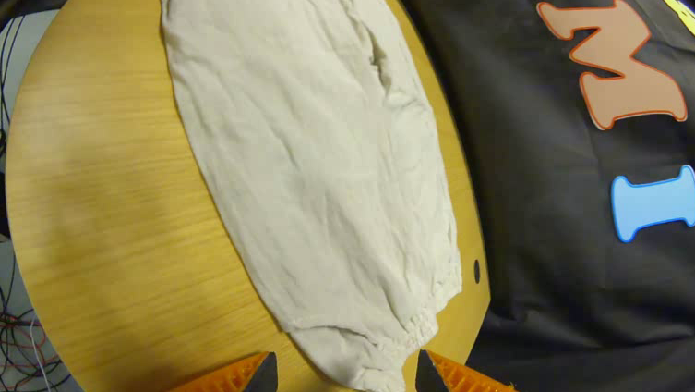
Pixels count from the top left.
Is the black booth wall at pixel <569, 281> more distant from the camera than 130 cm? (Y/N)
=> N
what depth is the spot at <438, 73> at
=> 68.6 cm, roughly.
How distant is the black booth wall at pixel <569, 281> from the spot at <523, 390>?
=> I'd say 37.3 cm.
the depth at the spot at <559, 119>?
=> It's 51.8 cm away.
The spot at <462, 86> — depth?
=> About 64.1 cm.
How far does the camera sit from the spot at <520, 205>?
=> I'd estimate 61.2 cm.
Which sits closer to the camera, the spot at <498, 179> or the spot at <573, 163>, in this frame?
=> The spot at <573, 163> is nearer.
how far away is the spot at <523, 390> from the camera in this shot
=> It's 53.7 cm away.
